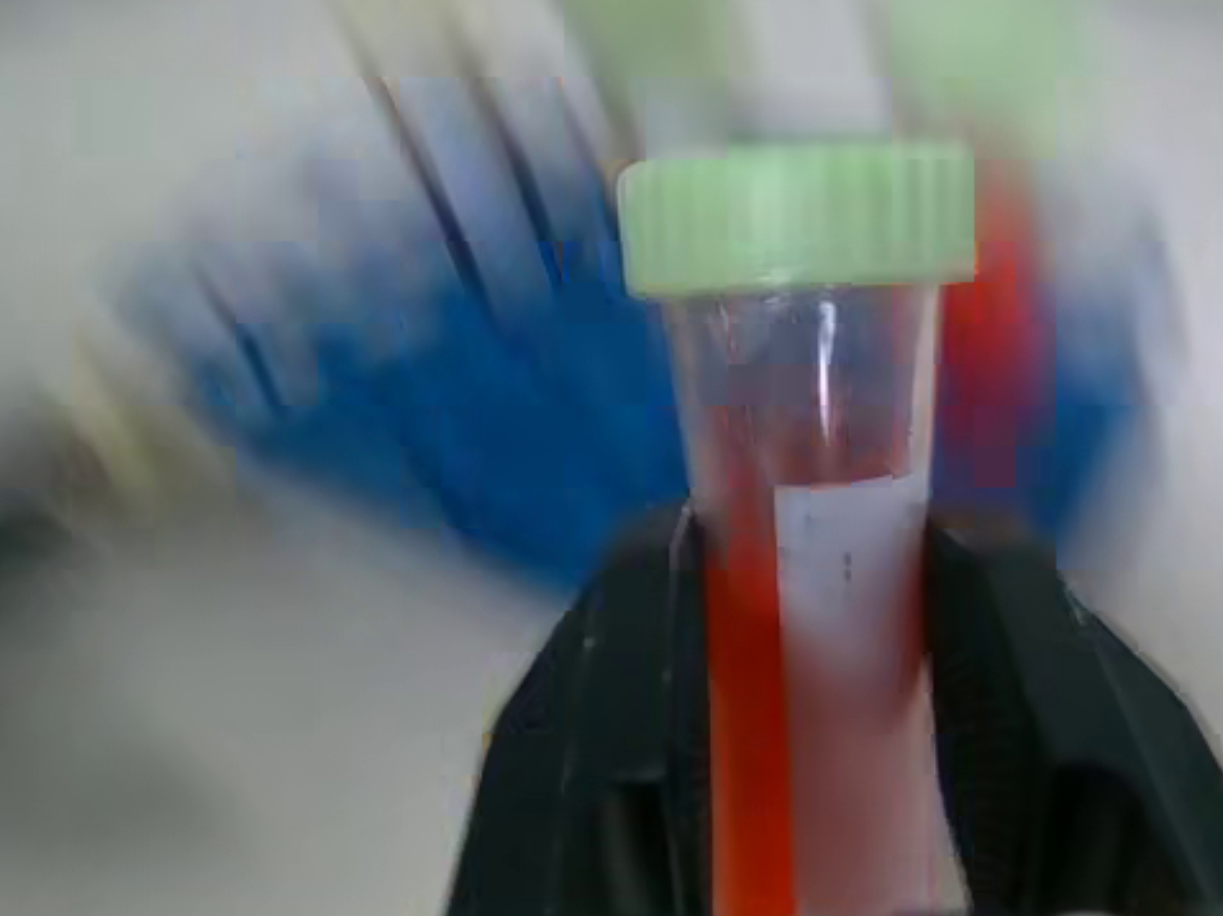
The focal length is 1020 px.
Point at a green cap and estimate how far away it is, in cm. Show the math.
Pixel: (760, 214)
Edge pixels: (622, 226), (973, 207)
Apparent size = √((973 - 622)² + (226 - 207)²) = 352 px
True size ≈ 3.0 cm
Distance = focal length · true size / apparent size = 1020 · 3.0 / 352 = 8.7 cm
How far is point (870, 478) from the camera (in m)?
0.092
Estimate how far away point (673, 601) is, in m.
0.083
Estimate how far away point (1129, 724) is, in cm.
6.8
